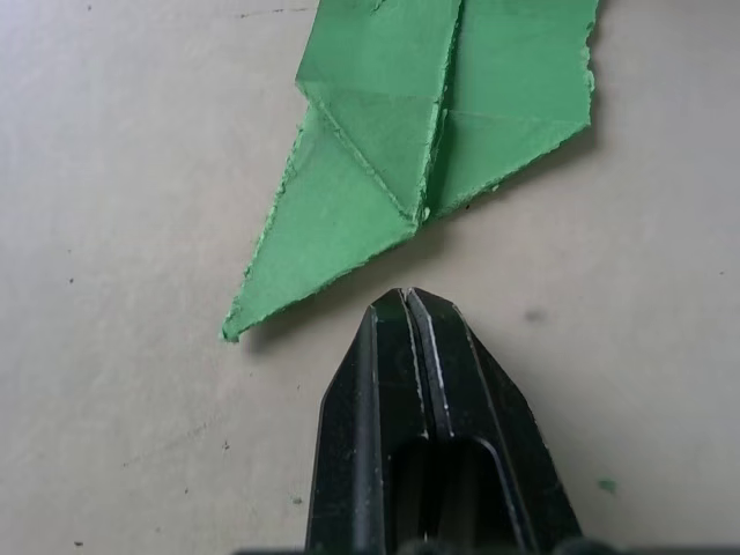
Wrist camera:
Q1. What is the distance between the camera and point (688, 158)? No need to be exact. Spell it out.
A1. eleven centimetres

Q2. farther from camera: point (518, 404) than point (97, 320)? (yes/no)
A2. no

Q3. Depth estimate for point (644, 32), please. No need to be exact. Spell it out.
A3. thirteen centimetres

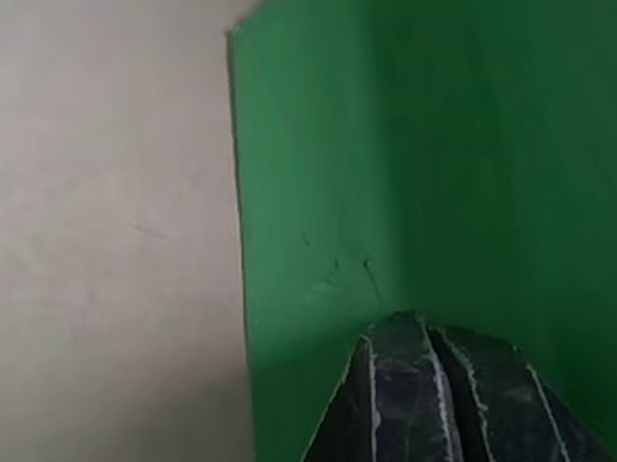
Q4. What is the distance between the camera and point (440, 314)? No need to be exact. Spell it out.
A4. ten centimetres

Q5. farther from camera: point (457, 5) than point (252, 423)? (yes/no)
A5. yes

Q6. Depth estimate for point (149, 184), please. No need to be exact. Spell it out.
A6. twelve centimetres

